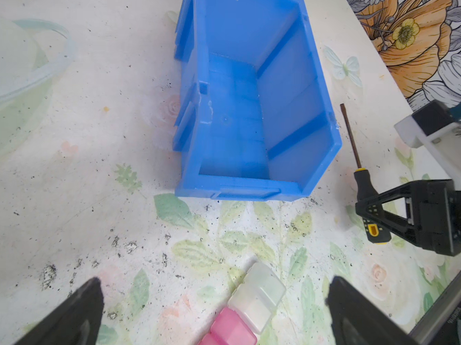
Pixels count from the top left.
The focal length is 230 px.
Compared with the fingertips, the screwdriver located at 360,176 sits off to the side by 8 inches right.
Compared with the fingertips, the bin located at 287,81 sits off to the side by 3 inches right.
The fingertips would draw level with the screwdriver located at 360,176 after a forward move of 9 inches.
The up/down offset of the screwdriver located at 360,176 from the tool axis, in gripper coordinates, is 3 inches down.
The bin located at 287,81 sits 12 inches from the camera.
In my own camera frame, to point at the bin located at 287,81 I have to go up.
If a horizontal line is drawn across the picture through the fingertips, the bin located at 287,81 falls above it.
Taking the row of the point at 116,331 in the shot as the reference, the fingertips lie above it.
